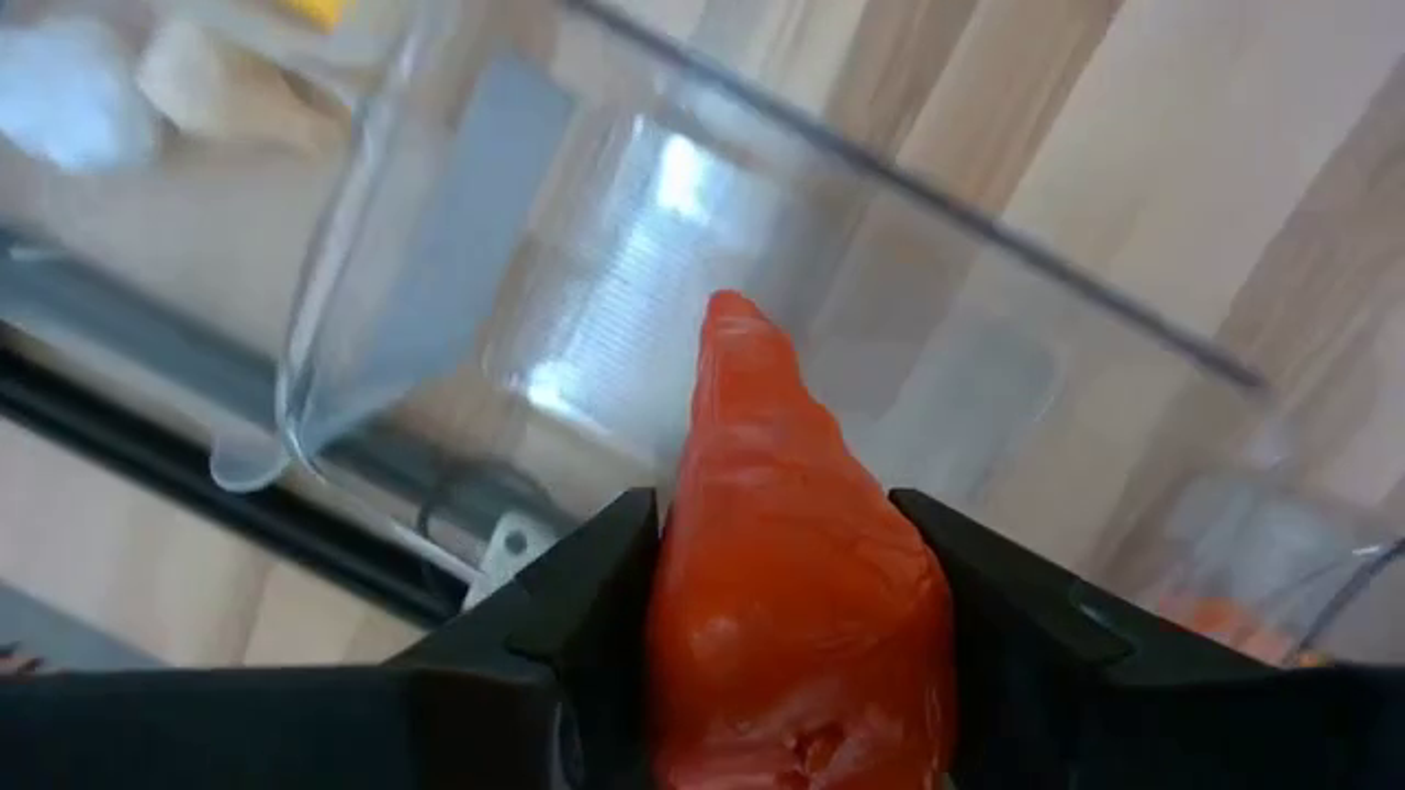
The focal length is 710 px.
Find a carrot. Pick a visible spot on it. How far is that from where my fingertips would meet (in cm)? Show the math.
Where the fingertips would meet: pixel (775, 526), depth ≈ 11.0 cm
Carrot: pixel (795, 547), depth ≈ 7.9 cm
Ahead = object depth − fingertip depth = 7.9 − 11.0 = -3.1 cm
Right of the fingertips ≈ -0.1 cm
Down from the fingertips ≈ -0.3 cm
Total distance = √(ahead² + right² + down²) = √((-3.1)² + (-0.1)² + (-0.3)²) = 3.1 cm
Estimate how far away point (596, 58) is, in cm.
26.6
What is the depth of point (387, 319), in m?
0.232
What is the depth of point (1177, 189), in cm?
25.2
